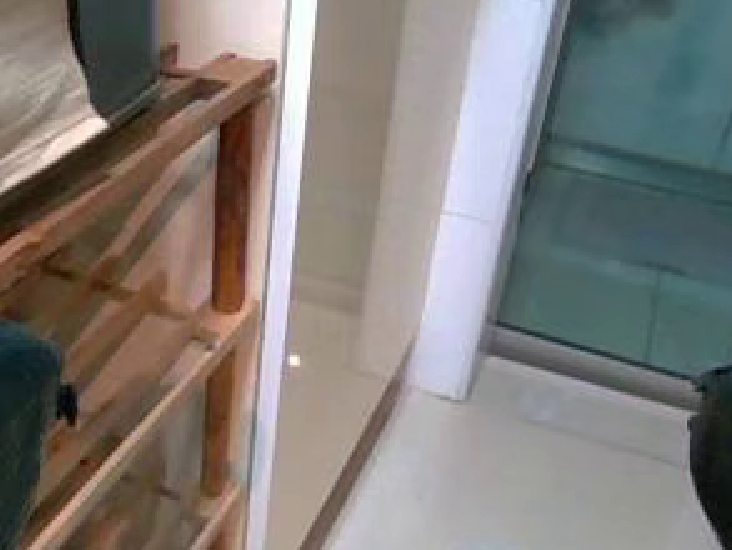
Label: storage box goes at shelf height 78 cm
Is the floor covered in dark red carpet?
No, the floor is pale and smooth, with no dark red carpet.
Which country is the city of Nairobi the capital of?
Nairobi is the capital of Kenya.
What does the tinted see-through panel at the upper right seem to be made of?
Greenish tinted glass
For this photo, is the wooden rack at (173, 303) or the point at (470, 431) closer to the camera? Reply in plain English.
Weighing the wooden rack at (173, 303) against the point at (470, 431) for camera distance, the nearer is the wooden rack at (173, 303).
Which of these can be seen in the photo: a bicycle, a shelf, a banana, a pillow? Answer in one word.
Shelf
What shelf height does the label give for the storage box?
The label gives a shelf height of 78 cm.
